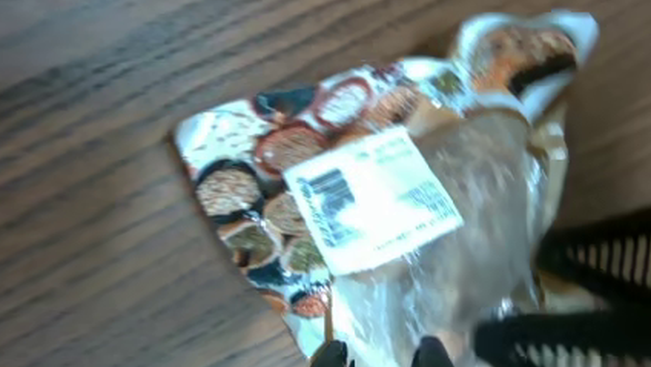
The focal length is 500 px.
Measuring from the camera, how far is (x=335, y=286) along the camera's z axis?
165 millimetres

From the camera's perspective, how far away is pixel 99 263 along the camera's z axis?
0.15 metres

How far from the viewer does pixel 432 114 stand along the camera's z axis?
182 millimetres

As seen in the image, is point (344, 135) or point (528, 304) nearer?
point (344, 135)

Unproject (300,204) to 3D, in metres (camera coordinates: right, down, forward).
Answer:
(-0.008, 0.007, 0.166)

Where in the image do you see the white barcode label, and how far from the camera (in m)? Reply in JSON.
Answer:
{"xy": [370, 201], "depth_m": 0.168}

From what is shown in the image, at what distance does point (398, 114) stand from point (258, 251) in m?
0.07

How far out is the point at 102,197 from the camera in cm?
15.3

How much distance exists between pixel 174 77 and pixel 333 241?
2.84 inches

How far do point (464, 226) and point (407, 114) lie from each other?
0.05 metres

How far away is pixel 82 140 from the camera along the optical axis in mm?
150

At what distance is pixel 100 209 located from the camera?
15.4cm

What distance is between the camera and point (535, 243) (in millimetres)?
200

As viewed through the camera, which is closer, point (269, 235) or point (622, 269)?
point (269, 235)

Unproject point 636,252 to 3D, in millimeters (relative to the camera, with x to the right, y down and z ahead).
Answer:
(137, 30, 209)

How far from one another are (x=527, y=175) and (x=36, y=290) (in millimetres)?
173

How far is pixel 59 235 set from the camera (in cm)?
15.0
